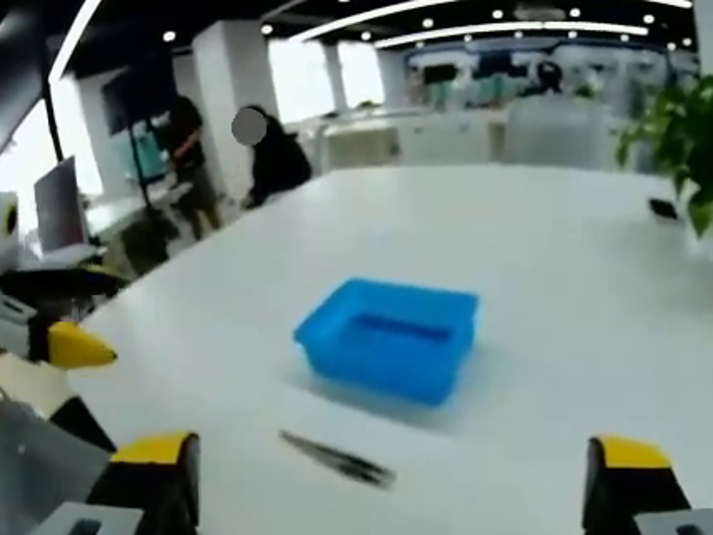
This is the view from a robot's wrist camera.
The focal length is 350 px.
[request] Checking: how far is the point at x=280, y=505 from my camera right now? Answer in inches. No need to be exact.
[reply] I'd say 9 inches.
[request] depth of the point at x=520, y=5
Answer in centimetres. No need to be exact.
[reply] 370 centimetres or so.
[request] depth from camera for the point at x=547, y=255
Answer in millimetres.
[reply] Estimated at 502 millimetres.
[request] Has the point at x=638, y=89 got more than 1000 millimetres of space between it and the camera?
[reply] Yes.
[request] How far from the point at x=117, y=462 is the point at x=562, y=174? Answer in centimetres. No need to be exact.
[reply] It's about 108 centimetres.
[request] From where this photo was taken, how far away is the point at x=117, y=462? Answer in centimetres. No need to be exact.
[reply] 7 centimetres or so.
